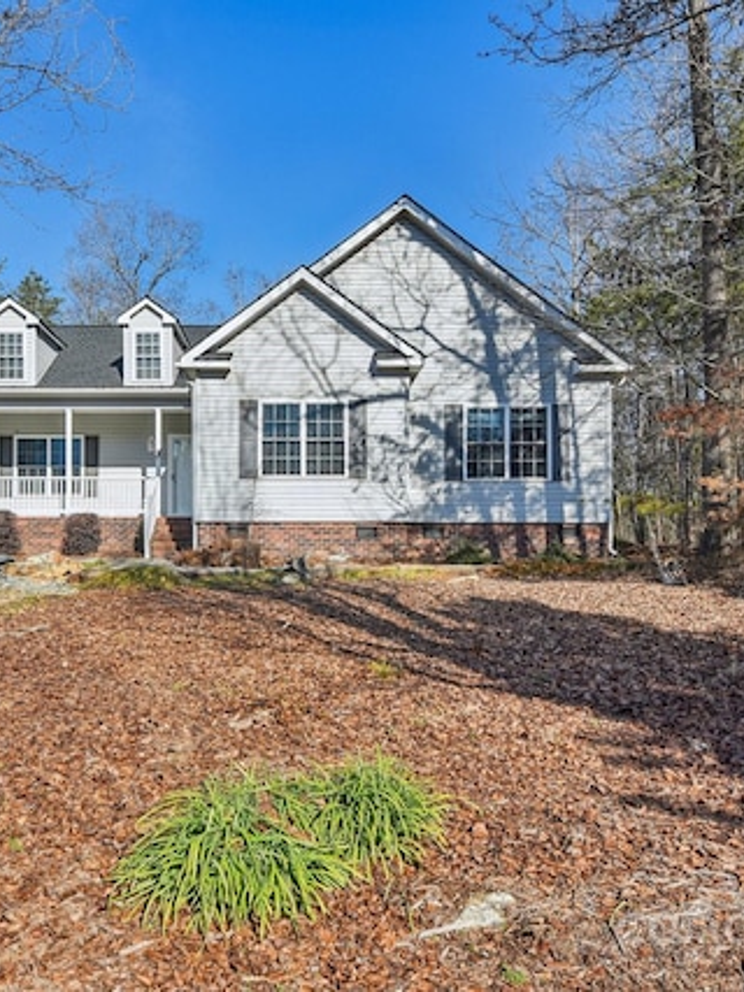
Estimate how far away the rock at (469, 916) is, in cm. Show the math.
Opposite edges: (418, 933), (508, 917)
Physical span ≈ 34.0 cm
Span in the image = √((508 − 418)² + (933 − 917)²) = 91 px
Focal length ≈ 730 px
Distance from the camera = focal length × physical span ÷ span in the image = 730 × 34.0 ÷ 91 = 272.7 cm
